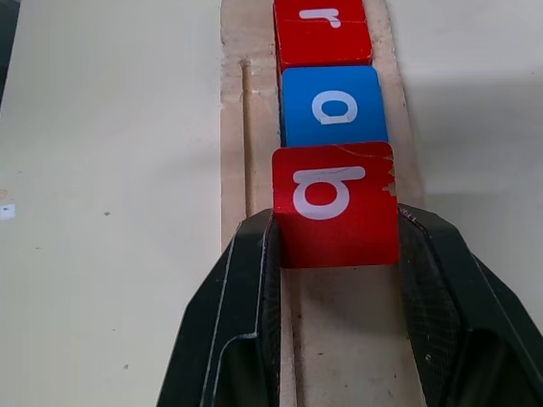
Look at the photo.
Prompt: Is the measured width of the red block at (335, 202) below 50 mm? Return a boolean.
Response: true

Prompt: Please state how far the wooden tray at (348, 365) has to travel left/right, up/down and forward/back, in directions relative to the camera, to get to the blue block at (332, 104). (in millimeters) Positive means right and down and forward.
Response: -3, -77, 20

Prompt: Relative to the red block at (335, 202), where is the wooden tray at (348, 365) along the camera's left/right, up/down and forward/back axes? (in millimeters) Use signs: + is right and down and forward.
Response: 4, 45, 8

